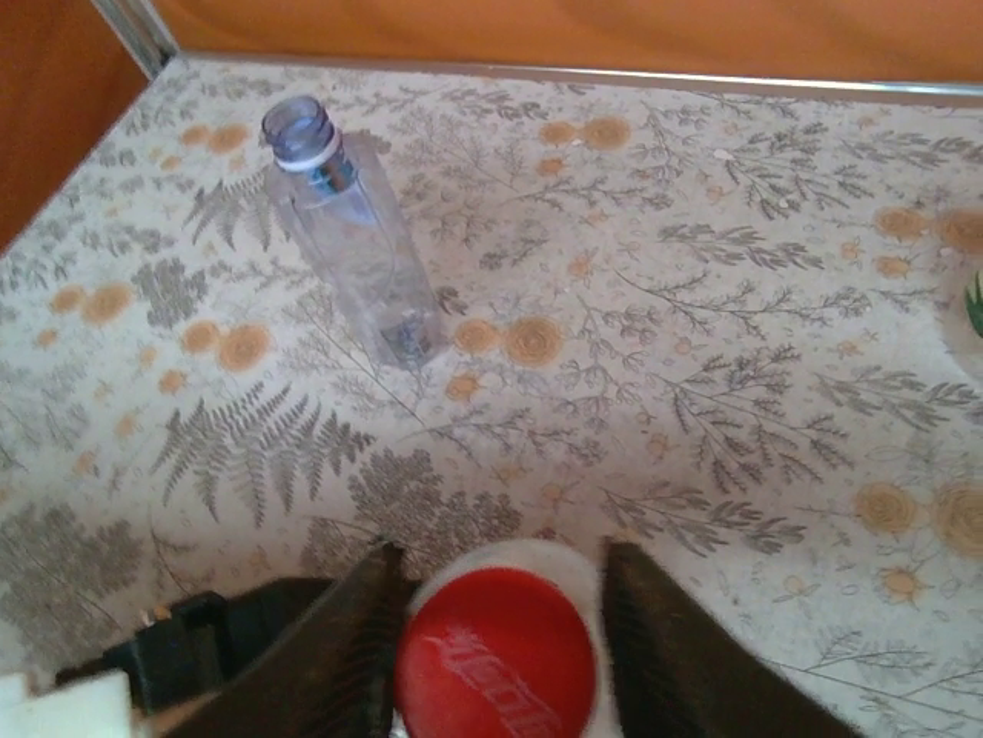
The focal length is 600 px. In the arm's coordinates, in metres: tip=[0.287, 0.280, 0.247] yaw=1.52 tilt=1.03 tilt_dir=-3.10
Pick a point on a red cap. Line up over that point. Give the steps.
Red cap: pixel (496, 654)
Where the gripper would land: (506, 575)
Offset right in the image ≈ 0.000 m
Offset up in the image ≈ -0.013 m
Image right, in the arm's axes = (cos(yaw), sin(yaw)) = (cos(1.52), sin(1.52)) = (0.051, 0.999)
Image up, in the arm's axes = (-sin(yaw), cos(yaw)) = (-0.999, 0.051)
Move = offset right × image right + offset up × image up = 0.000 × (0.051, 0.999) + (-0.013) × (-0.999, 0.051) = (0.013, -0.001) m
Goal = tip + move = (0.287, 0.280) + (0.013, -0.001) = (0.300, 0.279) m
Length of the move = √(0.013² + (-0.001)²) = 0.013 m
Lined up before the move (within 0.02 m)? 0.013 < 0.02, so yes
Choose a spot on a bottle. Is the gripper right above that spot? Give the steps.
Bottle: pixel (332, 196)
Where the gripper would land: (506, 575)
Offset right in the image ≈ -0.092 m
Offset up in the image ≈ 0.198 m
Image right, in the arm's axes = (cos(yaw), sin(yaw)) = (cos(1.52), sin(1.52)) = (0.051, 0.999)
Image up, in the arm's axes = (-sin(yaw), cos(yaw)) = (-0.999, 0.051)
Move = offset right × image right + offset up × image up = -0.092 × (0.051, 0.999) + 0.198 × (-0.999, 0.051) = (-0.202, -0.082) m
Goal = tip + move = (0.287, 0.280) + (-0.202, -0.082) = (0.085, 0.198) m
Length of the move = √((-0.202)² + (-0.082)²) = 0.218 m
Lined up (within 0.02 m)? 0.218 ≥ 0.02, so no
